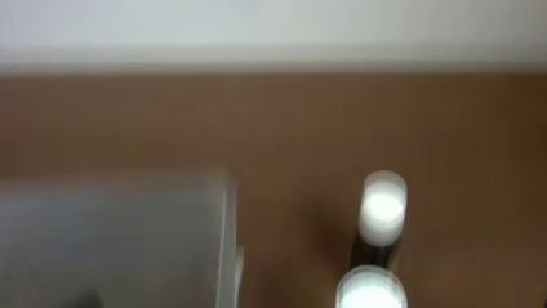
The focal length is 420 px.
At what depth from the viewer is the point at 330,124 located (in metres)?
0.526

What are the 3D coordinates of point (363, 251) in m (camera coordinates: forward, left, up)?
(0.287, -0.063, -0.069)

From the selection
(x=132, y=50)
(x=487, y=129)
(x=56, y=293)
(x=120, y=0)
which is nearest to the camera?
(x=56, y=293)

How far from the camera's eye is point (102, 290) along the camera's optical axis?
369 mm

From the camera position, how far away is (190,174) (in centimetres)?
47.4

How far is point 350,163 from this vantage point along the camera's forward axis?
1.536 feet

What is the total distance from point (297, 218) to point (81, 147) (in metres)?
0.289

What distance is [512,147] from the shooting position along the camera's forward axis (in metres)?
0.468

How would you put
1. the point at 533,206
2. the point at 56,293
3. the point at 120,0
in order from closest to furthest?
1. the point at 56,293
2. the point at 533,206
3. the point at 120,0

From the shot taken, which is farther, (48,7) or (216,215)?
(48,7)

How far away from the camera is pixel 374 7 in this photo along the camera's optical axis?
554 mm

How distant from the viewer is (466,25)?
1.816 ft

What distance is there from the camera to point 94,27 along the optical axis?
62.1 cm

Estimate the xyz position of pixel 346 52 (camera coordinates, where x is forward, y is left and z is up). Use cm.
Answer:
(60.2, -10.6, 14.7)

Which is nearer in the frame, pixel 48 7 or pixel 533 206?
pixel 533 206

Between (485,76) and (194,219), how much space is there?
45.3 centimetres

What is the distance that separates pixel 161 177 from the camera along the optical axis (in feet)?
1.561

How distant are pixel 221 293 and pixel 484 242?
0.800 ft

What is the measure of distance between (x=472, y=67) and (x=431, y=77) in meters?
0.065

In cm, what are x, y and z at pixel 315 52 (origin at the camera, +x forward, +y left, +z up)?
(60.8, -6.2, 14.7)

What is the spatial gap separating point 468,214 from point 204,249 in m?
0.259

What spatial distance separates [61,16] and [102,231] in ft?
1.169

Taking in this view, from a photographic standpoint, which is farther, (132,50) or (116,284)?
(132,50)
